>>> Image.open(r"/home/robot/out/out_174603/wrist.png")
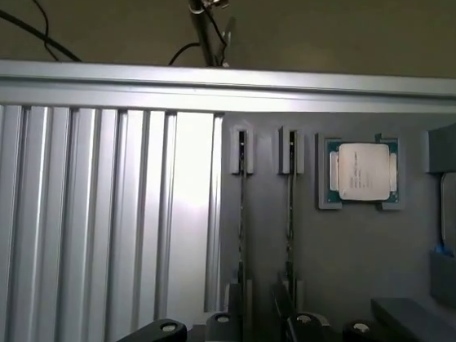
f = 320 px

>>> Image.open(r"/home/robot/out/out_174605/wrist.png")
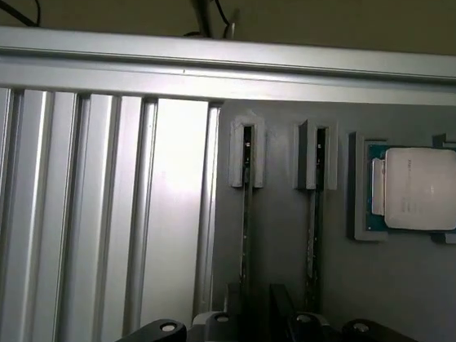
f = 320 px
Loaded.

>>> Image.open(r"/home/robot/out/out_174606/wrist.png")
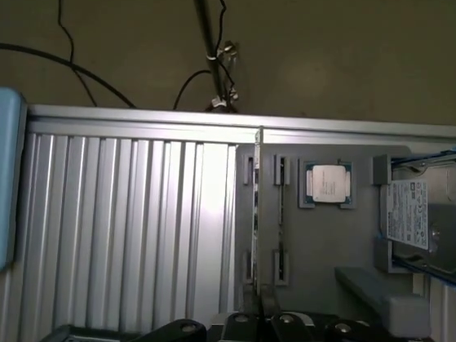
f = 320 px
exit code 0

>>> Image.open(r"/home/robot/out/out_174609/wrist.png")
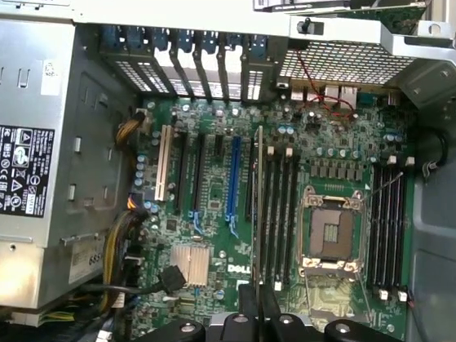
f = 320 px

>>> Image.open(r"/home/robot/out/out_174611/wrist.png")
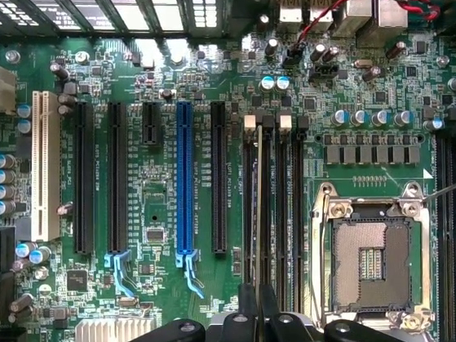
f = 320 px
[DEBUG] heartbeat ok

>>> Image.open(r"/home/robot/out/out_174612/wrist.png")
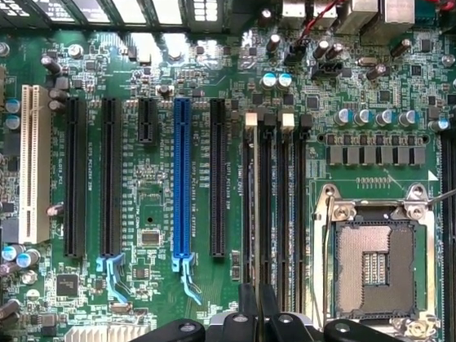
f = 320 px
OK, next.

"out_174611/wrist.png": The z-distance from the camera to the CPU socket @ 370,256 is 20 centimeters.
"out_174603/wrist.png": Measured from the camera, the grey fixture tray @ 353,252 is 24 centimeters away.
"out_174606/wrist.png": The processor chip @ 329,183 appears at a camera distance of 36 centimeters.
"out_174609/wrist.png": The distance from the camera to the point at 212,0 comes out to 41 centimeters.
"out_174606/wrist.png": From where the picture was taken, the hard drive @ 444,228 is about 25 centimeters away.
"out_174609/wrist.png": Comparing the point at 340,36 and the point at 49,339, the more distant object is the point at 49,339.
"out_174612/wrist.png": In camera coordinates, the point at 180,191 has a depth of 18 centimeters.
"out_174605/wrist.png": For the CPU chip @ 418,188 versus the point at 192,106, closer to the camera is the CPU chip @ 418,188.
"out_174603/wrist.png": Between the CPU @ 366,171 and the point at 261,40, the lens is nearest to the CPU @ 366,171.
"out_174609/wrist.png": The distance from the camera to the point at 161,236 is 37 centimeters.
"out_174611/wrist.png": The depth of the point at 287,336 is 9 centimeters.
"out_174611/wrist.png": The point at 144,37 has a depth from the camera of 20 centimeters.
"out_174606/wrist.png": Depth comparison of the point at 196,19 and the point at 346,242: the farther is the point at 196,19.
